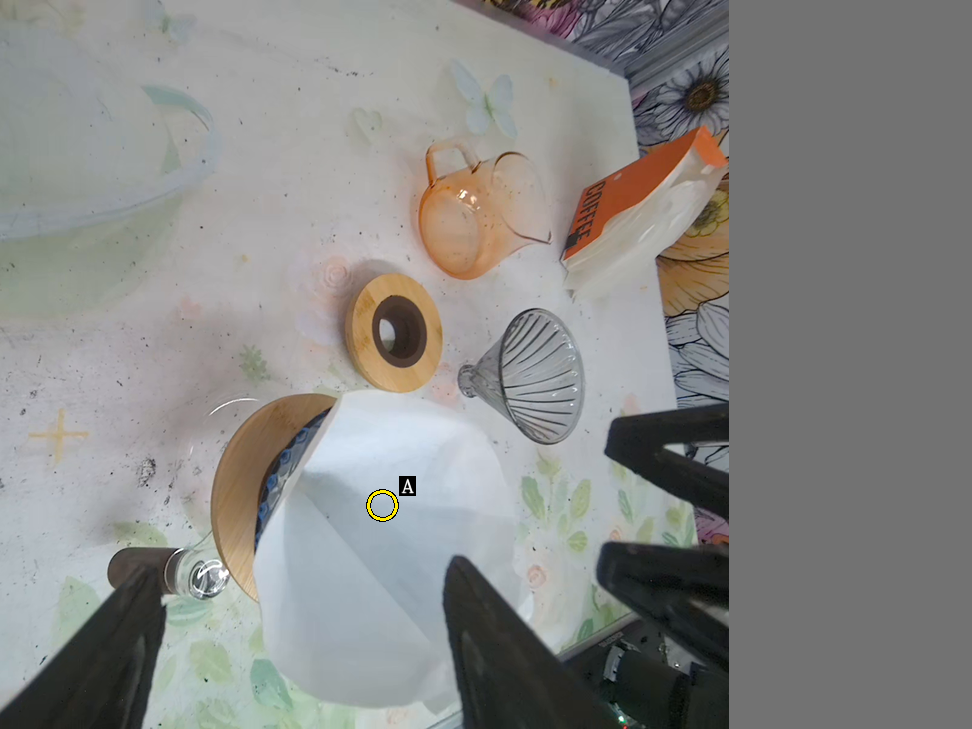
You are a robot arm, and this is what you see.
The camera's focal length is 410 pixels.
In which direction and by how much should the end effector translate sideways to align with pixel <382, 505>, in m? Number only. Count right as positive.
0.038
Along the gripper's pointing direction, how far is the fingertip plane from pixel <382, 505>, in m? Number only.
0.084
